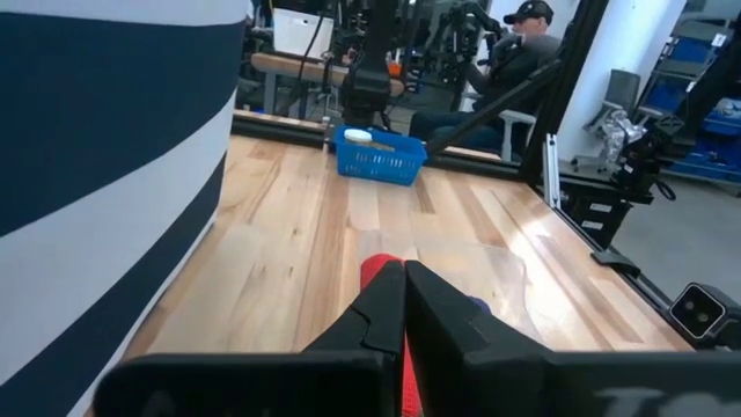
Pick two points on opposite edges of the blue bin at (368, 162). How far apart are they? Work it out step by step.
Real size ~ 14.2 cm
Opposite edges: (336, 149), (422, 162)
Size in the image = sqrt((422 - 336)**2 + (162 - 149)**2) = 87 px
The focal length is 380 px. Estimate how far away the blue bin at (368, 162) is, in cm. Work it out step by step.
Depth = focal length * real size / size in the image = 380 * 14.2 / 87 = 62.0 cm
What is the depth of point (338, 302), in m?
0.345
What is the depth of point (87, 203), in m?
0.147
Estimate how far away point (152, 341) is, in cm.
27.0
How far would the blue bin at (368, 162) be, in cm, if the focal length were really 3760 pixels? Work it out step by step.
Depth = focal length * real size / size in the image = 3760 * 14.2 / 87 = 613.7 cm
